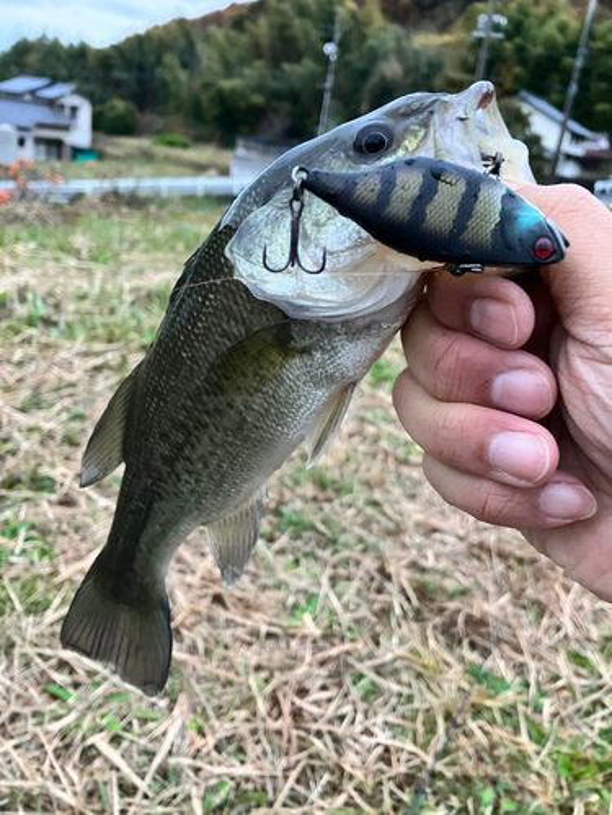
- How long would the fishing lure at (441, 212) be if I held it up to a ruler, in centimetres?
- 6.8 centimetres
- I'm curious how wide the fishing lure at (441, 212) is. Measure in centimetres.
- 2.3 centimetres
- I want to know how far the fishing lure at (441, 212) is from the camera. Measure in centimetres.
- 19.8 centimetres
